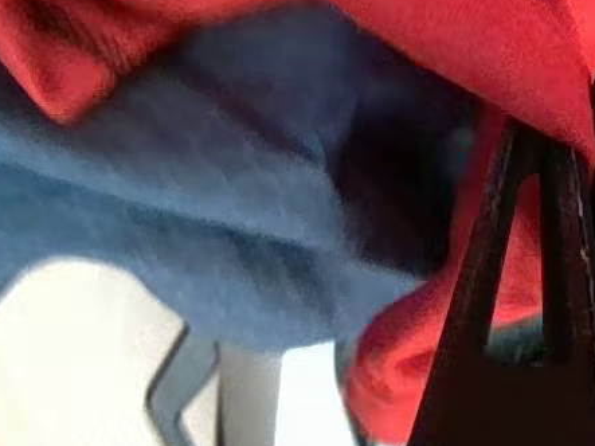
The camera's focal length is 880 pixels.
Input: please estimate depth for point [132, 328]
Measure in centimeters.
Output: 92.0
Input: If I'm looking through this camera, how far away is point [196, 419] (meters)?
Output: 0.708
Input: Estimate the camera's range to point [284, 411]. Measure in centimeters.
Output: 67.9
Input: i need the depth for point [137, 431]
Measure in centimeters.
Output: 98.6
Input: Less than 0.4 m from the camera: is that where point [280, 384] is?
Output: No.
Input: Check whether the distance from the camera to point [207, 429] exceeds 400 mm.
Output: Yes.
